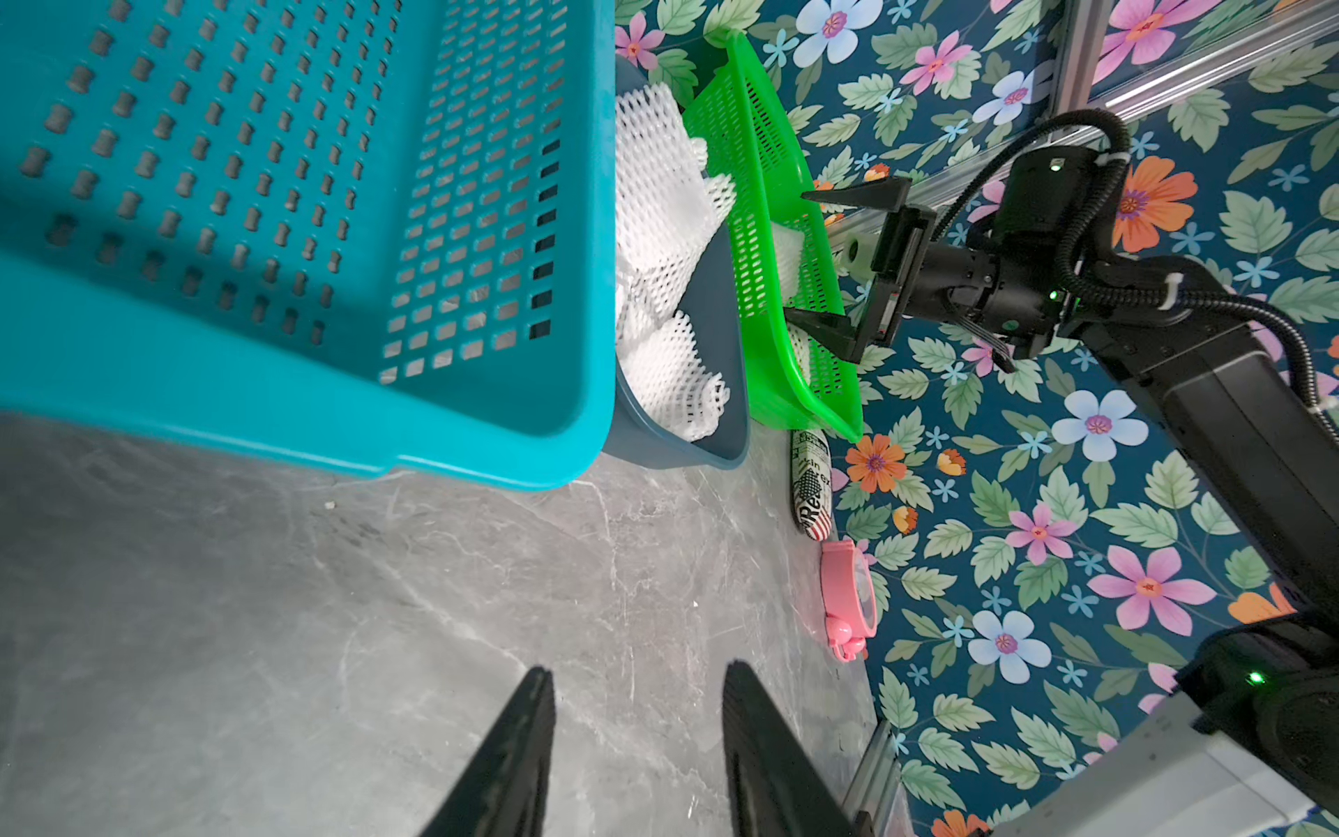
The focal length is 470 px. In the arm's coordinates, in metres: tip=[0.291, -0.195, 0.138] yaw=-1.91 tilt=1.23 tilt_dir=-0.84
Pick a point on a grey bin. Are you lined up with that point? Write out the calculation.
Grey bin: at (644, 431)
Spot straight below the gripper: (353, 691)
Error right in the image ≈ 0.081 m
Error up in the image ≈ 0.108 m
Image right, in the arm's axes = (cos(yaw), sin(yaw)) = (cos(-1.91), sin(-1.91)) = (-0.333, -0.943)
Image up, in the arm's axes = (-sin(yaw), cos(yaw)) = (0.943, -0.333)
Move = error right × image right + error up × image up = 0.081 × (-0.333, -0.943) + 0.108 × (0.943, -0.333) = (0.075, -0.112) m
New position = tip + move = (0.291, -0.195) + (0.075, -0.112) = (0.366, -0.307) m
Length of the move = √(0.075² + (-0.112)²) = 0.135 m
Lined up (within 0.02 m)? 0.135 ≥ 0.02, so no
